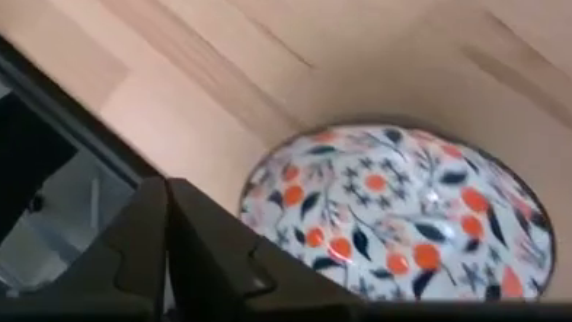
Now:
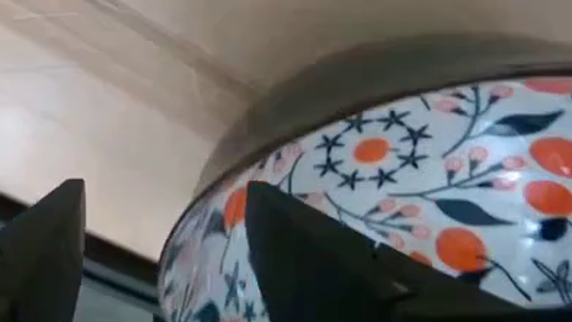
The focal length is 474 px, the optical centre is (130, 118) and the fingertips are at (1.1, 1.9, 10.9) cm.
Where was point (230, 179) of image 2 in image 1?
[288, 176]
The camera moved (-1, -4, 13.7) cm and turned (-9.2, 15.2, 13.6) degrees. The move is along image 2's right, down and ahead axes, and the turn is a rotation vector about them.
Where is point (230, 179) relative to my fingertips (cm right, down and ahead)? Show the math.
Same point in image 1: (288, 176)
Lens distortion: small
With the camera's turn undone = (288, 176) rotated by (9.2, -15.2, -13.6) degrees = (157, 77)
Disparity in y = 77 - 179 = -102 px
Pixels from centre = 77 - 118 = -41 px
Depth = (focal length × move down - pixels from centre × move ahead) / disparity = (474 × (-4) - (-41) × 13.7) / (-102) = (-1896 - (-561.7)) / (-102) = -1334.3 / (-102) = 13.1 cm
Right of the camera = (x - centre x) × depth / focal length = (230 - 130) × 13.1 / 474 = 2.8 cm
Down from the camera = (y - centre y) × depth / focal length = (179 - 118) × 13.1 / 474 = 1.7 cm
Offset = (right, down, depth) - fingertips = (2.8, 1.7, 13.1) - (1.1, 1.9, 10.9) = (1.7, -0.2, 2.2) cm
Between the fingers? no
